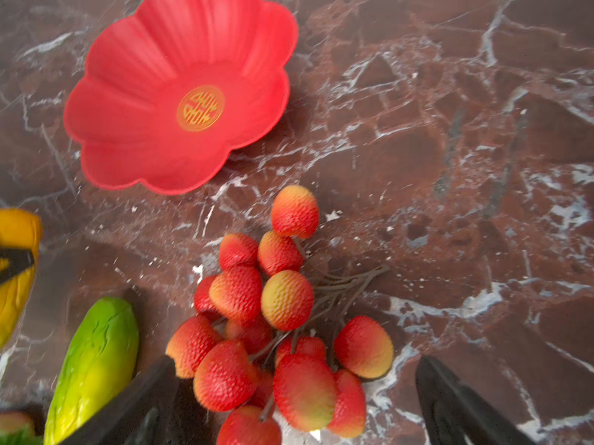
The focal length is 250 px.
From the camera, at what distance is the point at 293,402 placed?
0.450 feet

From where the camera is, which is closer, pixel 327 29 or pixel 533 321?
pixel 533 321

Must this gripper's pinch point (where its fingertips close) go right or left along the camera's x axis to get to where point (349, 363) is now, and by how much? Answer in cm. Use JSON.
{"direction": "right", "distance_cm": 3.8}

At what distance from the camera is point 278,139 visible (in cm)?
27.1

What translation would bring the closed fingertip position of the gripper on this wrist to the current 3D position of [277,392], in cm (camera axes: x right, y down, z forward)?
(-0.9, 4.3, 5.3)

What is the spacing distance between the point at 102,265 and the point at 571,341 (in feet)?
1.359

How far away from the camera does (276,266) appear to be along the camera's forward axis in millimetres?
192

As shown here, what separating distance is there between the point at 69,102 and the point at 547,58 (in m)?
0.487

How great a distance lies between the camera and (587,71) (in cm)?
23.5

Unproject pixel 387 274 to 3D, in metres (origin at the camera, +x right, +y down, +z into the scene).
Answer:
(0.077, 0.042, 0.216)

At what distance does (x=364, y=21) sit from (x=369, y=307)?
0.981 ft

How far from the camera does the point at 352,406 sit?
164mm

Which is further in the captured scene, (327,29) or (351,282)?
(327,29)

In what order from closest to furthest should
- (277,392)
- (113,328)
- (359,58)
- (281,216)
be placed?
(277,392), (281,216), (113,328), (359,58)

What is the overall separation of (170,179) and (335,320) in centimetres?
20.3

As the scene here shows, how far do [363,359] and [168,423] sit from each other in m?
0.123

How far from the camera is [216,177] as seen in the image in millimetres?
270

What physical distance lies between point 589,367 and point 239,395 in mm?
240

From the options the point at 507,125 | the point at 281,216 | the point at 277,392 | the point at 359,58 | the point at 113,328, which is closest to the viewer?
the point at 277,392

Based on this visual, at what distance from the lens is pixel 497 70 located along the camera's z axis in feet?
0.821

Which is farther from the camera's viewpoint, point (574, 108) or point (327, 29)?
point (327, 29)

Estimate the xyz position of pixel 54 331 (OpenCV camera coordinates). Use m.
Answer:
(-0.249, 0.105, 0.254)

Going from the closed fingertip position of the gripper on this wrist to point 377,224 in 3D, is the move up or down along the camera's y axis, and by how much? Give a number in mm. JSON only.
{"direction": "up", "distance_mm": 49}

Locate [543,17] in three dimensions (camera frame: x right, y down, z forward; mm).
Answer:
(247, -193, 257)

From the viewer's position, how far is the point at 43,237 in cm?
29.0

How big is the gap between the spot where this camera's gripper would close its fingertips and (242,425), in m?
0.086

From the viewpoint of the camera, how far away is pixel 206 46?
30.3 centimetres
